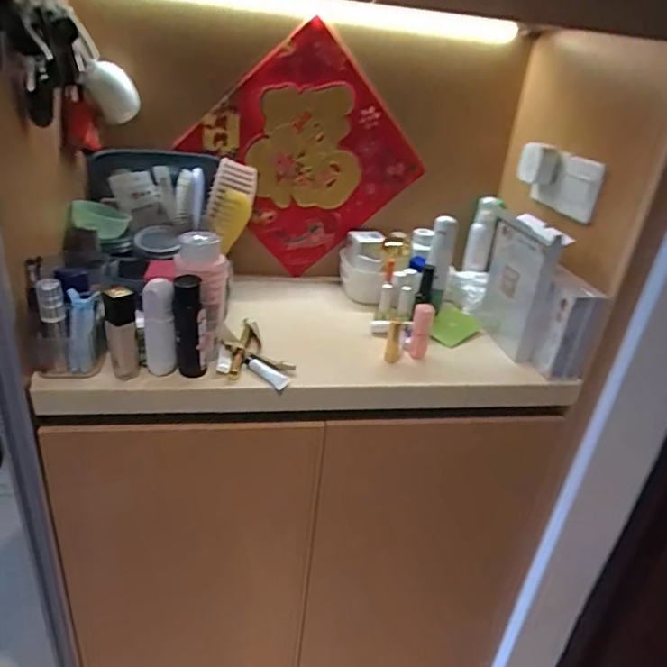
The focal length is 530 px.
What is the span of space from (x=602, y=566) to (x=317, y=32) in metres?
1.05

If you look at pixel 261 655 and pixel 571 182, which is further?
pixel 261 655

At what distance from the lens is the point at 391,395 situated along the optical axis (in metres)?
0.75

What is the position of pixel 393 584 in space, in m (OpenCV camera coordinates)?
(0.122, 0.512, 1.082)

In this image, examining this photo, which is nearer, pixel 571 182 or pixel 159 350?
pixel 159 350

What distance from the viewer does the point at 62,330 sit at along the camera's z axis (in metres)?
0.67

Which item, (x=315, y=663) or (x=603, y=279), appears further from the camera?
(x=315, y=663)

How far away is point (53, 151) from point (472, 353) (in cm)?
71.6

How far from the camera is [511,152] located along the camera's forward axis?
99.9cm

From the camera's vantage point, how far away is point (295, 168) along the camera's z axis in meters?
0.95

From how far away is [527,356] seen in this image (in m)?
0.83

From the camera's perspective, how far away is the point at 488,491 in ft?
3.04

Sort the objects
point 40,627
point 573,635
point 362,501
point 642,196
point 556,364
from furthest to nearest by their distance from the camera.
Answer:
point 40,627 → point 573,635 → point 362,501 → point 556,364 → point 642,196

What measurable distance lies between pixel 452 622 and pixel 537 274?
0.76 metres

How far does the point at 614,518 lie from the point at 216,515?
0.72m

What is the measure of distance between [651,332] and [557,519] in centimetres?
39.2

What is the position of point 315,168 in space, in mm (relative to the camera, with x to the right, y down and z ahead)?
(-33, -297, 952)

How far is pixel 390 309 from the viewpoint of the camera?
91.8 centimetres

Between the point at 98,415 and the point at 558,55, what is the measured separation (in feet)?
2.88

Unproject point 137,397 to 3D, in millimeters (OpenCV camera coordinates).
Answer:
(-253, 83, 683)

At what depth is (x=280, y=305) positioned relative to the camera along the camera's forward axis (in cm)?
95.4

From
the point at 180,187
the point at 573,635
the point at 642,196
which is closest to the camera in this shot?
the point at 642,196

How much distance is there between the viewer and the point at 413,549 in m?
1.04
